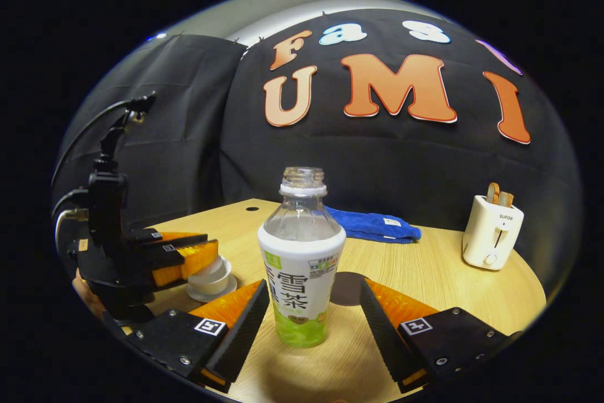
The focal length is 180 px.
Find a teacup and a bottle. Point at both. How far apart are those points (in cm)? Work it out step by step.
Teacup: pixel (211, 278), depth: about 18.5 cm
Bottle: pixel (301, 263), depth: about 9.4 cm
Offset in the image plane: about 14.3 cm
Depth offset = 18.5 - 9.4 = 9.1 cm
Total distance = sqrt(offset in the image plane^2 + depth offset^2) = sqrt(14.3^2 + 9.1^2) = 16.9 cm
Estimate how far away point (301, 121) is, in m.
0.579
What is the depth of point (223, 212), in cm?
60.2
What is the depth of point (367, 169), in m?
0.516
